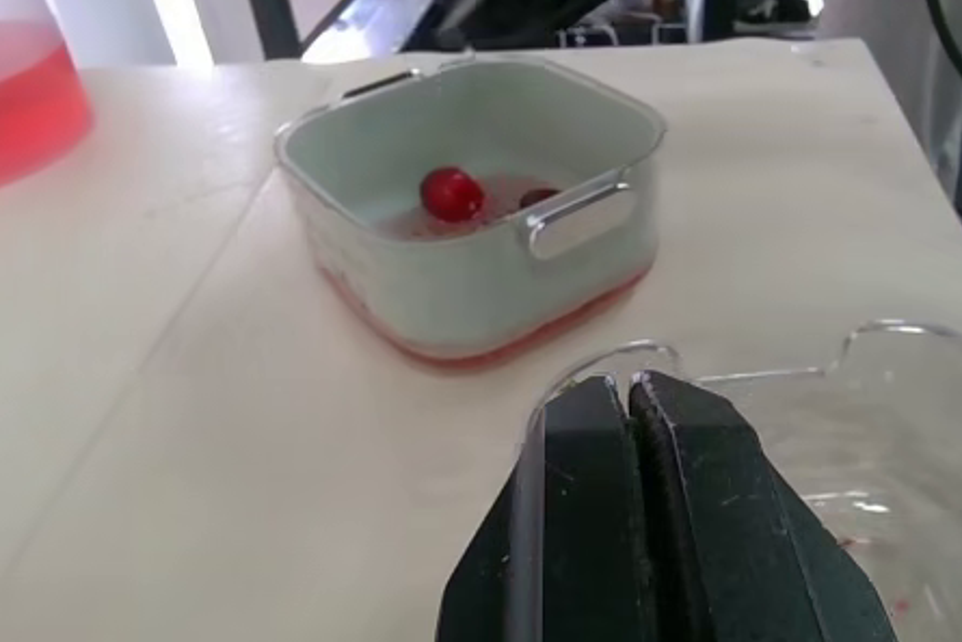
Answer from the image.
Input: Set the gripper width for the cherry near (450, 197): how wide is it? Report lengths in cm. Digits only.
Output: 3.0
